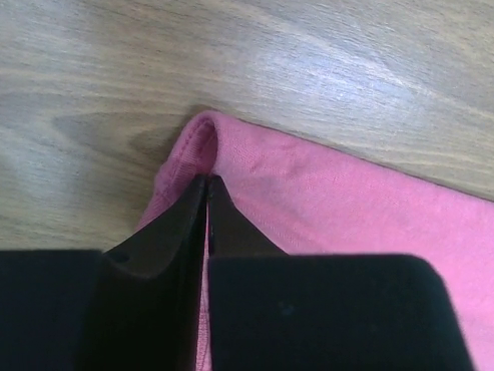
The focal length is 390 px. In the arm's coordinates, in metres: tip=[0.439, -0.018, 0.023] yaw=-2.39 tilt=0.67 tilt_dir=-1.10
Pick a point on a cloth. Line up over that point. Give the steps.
Cloth: pixel (317, 200)
Going straight down, the gripper lands at: (203, 179)
Error right in the picture ≈ 0.049 m
Error up in the picture ≈ -0.013 m
Picture right, in the arm's axes = (cos(yaw), sin(yaw)) = (cos(-2.39), sin(-2.39)) = (-0.731, -0.683)
Picture up, in the arm's axes = (-sin(yaw), cos(yaw)) = (0.683, -0.731)
Move = error right × picture right + error up × picture up = 0.049 × (-0.731, -0.683) + (-0.013) × (0.683, -0.731) = (-0.045, -0.024) m
New position = tip + move = (0.439, -0.018) + (-0.045, -0.024) = (0.394, -0.042) m
Length of the move = √((-0.045)² + (-0.024)²) = 0.051 m
Lined up already (within 0.02 m)? 0.051 ≥ 0.02, so no
